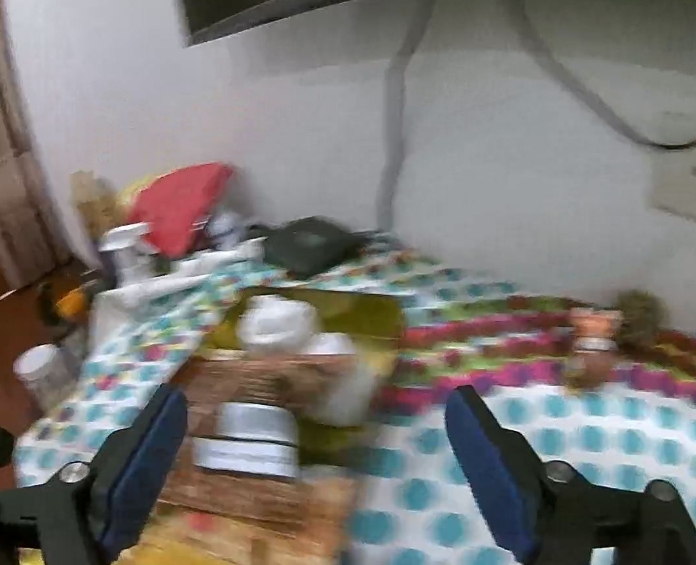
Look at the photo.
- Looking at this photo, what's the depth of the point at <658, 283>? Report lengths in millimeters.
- ~305 millimeters
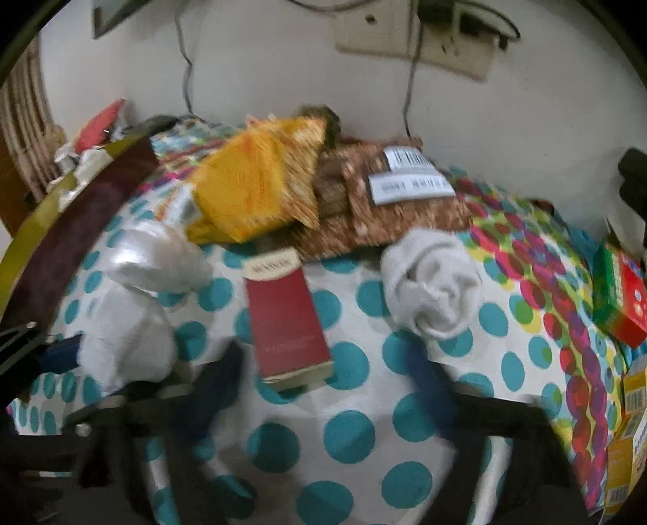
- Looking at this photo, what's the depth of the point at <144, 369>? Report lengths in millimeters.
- ~87 millimeters
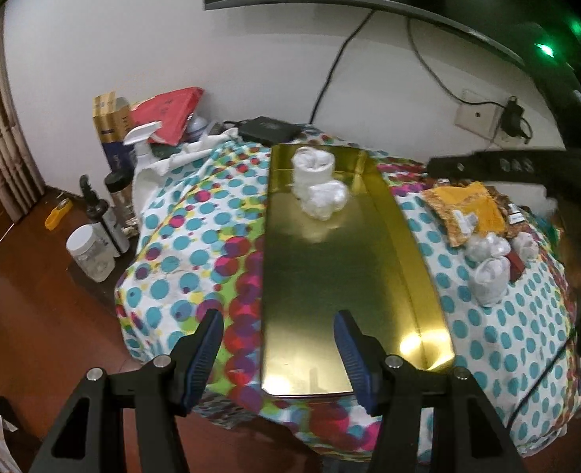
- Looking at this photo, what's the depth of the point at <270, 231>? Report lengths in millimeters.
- ~291 millimeters
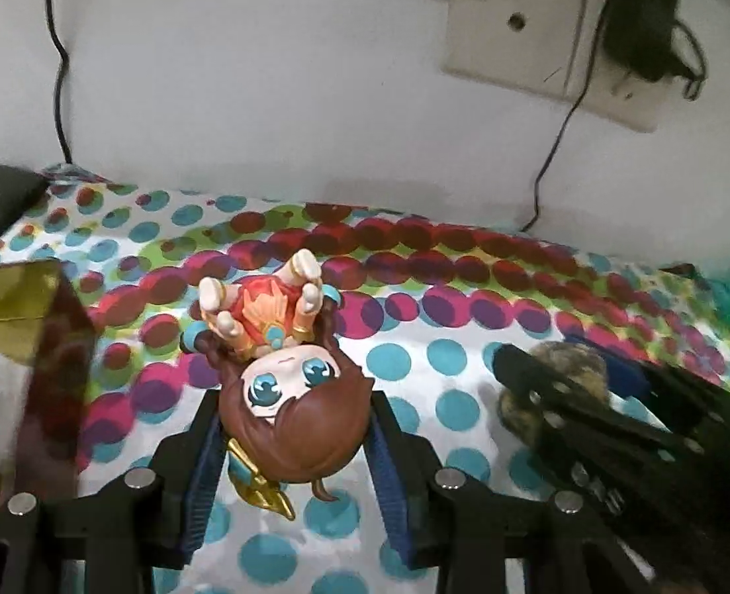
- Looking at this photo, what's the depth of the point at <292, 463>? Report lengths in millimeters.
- ~90 millimeters
